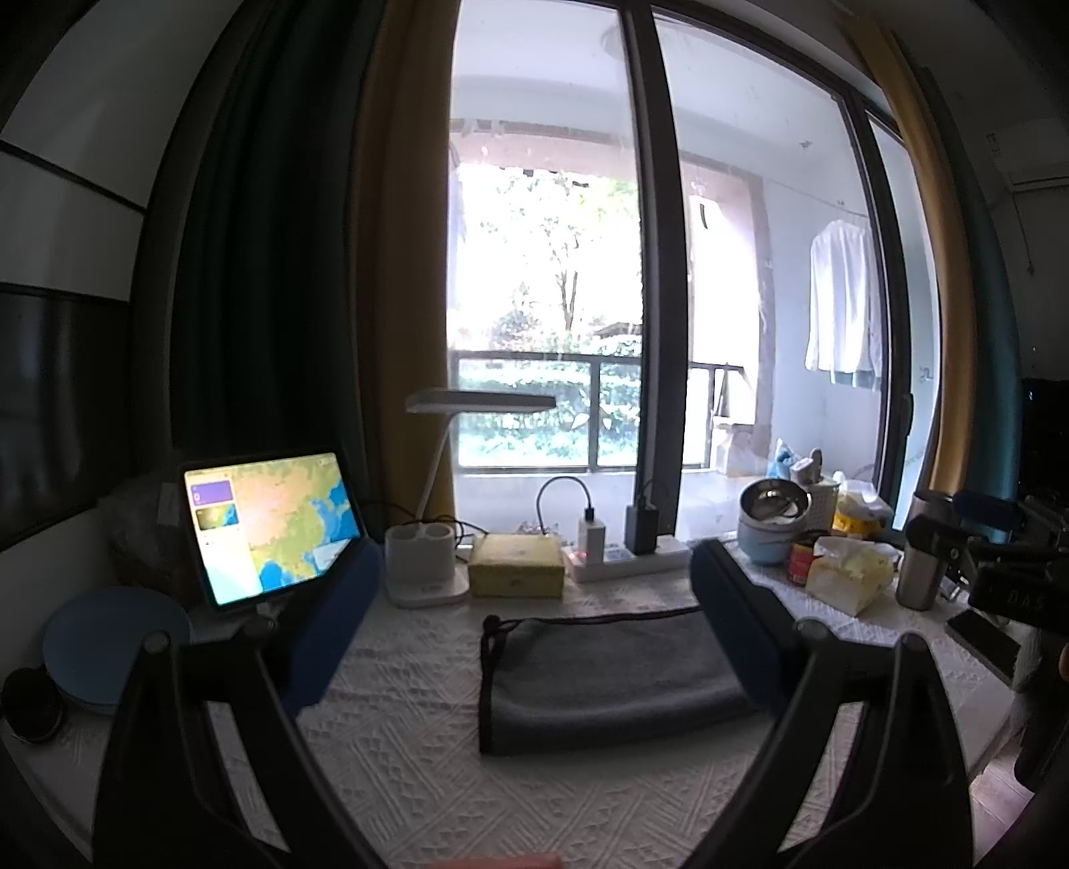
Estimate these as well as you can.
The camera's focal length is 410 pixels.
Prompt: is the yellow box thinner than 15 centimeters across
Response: Yes.

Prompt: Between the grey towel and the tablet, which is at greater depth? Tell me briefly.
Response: The tablet is further.

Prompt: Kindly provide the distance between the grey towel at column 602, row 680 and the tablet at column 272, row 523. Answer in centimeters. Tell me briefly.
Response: About 41.4 centimeters apart.

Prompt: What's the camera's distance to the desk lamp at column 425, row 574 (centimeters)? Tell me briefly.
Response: Approximately 49.5 centimeters.

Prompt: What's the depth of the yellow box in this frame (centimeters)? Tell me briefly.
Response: Close to 48.7 centimeters.

